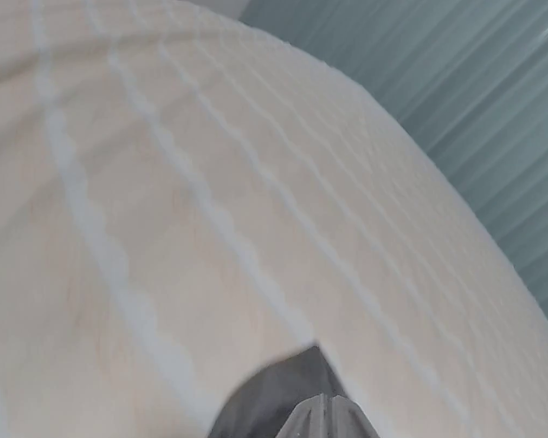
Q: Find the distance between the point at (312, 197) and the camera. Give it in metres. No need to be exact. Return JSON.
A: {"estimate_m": 0.27}
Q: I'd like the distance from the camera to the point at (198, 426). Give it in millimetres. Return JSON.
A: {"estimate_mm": 100}
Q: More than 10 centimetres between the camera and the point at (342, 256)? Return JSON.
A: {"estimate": true}
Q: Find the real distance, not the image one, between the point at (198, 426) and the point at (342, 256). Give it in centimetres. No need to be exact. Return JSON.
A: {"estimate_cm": 17}
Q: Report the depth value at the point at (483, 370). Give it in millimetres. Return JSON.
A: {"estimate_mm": 240}
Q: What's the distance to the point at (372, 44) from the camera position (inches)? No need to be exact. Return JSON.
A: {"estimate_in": 53}
